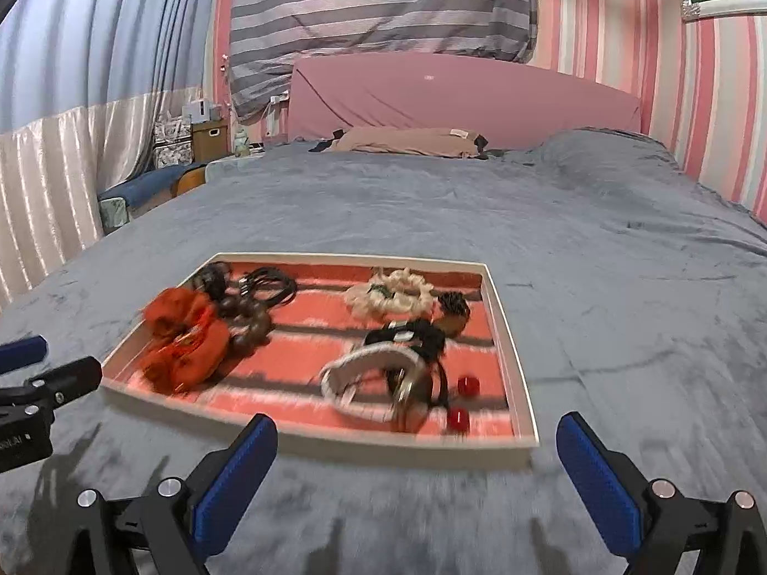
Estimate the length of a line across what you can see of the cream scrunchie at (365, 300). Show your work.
Actual span ≈ 8.7 cm
Edges: (344, 295), (430, 291)
Apparent span = sqrt((430 - 344)^2 + (295 - 291)^2) = 86 px
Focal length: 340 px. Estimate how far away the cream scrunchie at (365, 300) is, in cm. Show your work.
Distance from the camera = focal length * actual span / apparent span = 340 * 8.7 / 86 = 34.4 cm
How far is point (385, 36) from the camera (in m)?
1.374
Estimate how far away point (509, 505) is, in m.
0.177
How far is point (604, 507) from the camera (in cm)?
7.2
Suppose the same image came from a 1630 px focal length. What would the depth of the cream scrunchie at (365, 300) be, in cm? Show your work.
Distance from the camera = focal length * actual span / apparent span = 1630 * 8.7 / 86 = 164.9 cm
